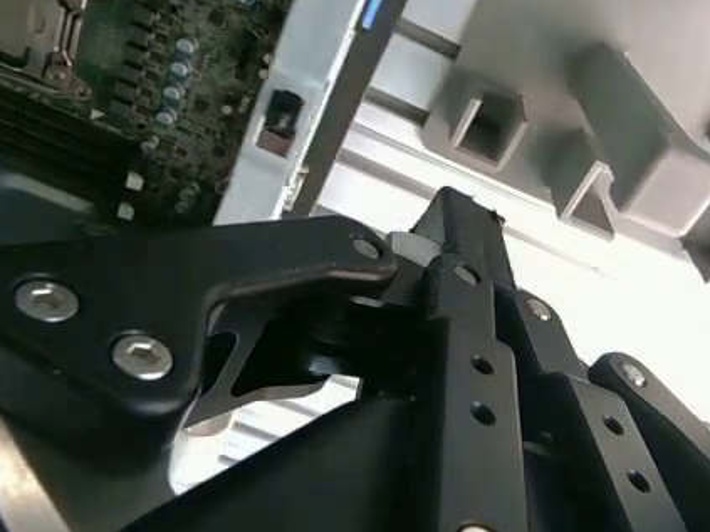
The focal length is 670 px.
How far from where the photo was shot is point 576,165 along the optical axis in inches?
13.27

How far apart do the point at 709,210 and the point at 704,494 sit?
0.31 metres

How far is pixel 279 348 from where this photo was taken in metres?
0.11

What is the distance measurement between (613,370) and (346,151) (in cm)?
28.1

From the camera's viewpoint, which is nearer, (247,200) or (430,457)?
(430,457)

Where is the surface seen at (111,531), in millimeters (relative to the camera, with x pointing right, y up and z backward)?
(-25, -27, -70)

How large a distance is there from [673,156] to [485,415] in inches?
6.29

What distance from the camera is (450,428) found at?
0.08 m

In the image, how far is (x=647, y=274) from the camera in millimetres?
398

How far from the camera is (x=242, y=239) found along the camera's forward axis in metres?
0.10

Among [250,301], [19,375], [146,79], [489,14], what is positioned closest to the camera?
[19,375]

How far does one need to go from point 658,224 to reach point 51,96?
306 mm

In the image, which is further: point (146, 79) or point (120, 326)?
point (146, 79)

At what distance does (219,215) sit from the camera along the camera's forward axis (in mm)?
212

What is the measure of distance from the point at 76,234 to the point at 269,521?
1.118ft

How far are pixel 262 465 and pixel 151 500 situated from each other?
13 mm

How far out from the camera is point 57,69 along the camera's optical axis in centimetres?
34.7

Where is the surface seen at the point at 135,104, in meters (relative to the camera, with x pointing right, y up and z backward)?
(-0.114, 0.084, -0.357)

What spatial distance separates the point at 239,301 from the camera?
9.6 cm

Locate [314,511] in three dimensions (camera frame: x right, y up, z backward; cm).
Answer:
(-0.4, -2.6, -7.0)

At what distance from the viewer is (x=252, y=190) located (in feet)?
0.68

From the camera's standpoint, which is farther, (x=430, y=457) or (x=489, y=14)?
(x=489, y=14)

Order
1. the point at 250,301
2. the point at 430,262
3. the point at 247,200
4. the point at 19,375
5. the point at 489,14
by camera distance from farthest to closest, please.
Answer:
the point at 489,14 > the point at 247,200 > the point at 430,262 > the point at 250,301 > the point at 19,375
